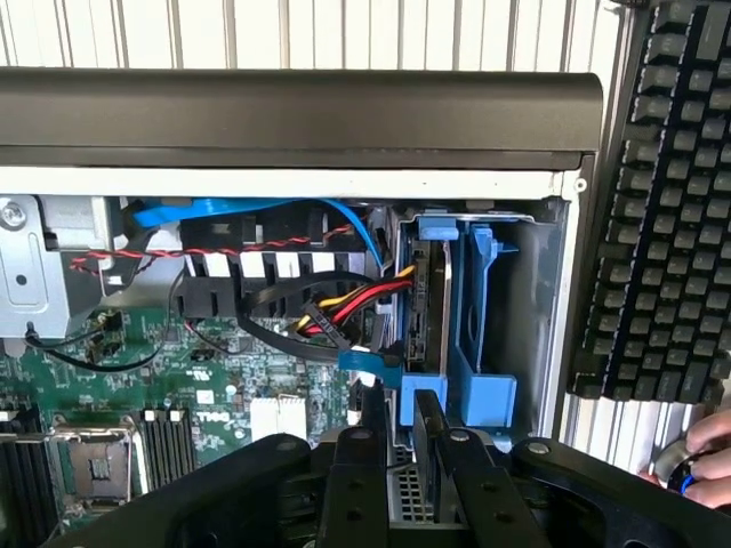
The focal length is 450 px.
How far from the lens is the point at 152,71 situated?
17.4 centimetres

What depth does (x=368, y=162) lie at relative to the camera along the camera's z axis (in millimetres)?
175

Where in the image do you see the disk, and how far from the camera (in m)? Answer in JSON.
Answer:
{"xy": [430, 303], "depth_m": 0.207}

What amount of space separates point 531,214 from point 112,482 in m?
0.405

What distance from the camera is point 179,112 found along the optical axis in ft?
0.559

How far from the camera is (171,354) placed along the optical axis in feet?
1.182

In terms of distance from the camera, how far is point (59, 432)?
37.1 cm

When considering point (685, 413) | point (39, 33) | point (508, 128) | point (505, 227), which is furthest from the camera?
point (685, 413)

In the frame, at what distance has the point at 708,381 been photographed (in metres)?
0.354

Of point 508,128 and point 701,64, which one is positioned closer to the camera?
point 508,128

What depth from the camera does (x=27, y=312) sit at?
26.4cm

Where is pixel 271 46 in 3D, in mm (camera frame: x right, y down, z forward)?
(-68, -170, 325)

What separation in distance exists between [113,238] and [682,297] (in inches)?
14.93

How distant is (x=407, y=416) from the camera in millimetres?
218

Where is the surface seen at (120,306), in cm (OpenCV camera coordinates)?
(-19.6, 2.2, 35.7)

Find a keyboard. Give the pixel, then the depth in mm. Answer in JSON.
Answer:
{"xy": [669, 207], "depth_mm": 320}

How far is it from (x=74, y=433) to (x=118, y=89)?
1.041ft

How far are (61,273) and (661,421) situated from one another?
0.483 m

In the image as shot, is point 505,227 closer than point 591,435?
Yes
